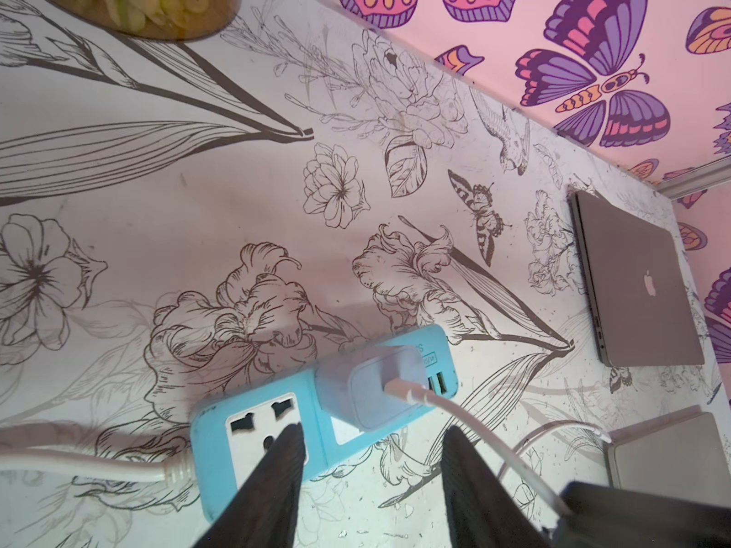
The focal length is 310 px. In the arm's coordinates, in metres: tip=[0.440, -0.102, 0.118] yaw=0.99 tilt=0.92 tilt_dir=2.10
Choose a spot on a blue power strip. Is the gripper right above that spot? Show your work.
Blue power strip: at (333, 440)
Going straight down, the gripper lands at: (300, 417)
Offset right in the image ≈ 0.019 m
Offset up in the image ≈ -0.011 m
Image right, in the arm's axes = (cos(yaw), sin(yaw)) = (cos(0.99), sin(0.99)) = (0.549, 0.836)
Image up, in the arm's axes = (-sin(yaw), cos(yaw)) = (-0.836, 0.549)
Move = offset right × image right + offset up × image up = 0.019 × (0.549, 0.836) + (-0.011) × (-0.836, 0.549) = (0.020, 0.010) m
Goal = tip + move = (0.440, -0.102) + (0.020, 0.010) = (0.460, -0.092) m
Distance to move = √(0.020² + 0.010²) = 0.022 m
Lined up (within 0.02 m)? 0.022 ≥ 0.02, so no
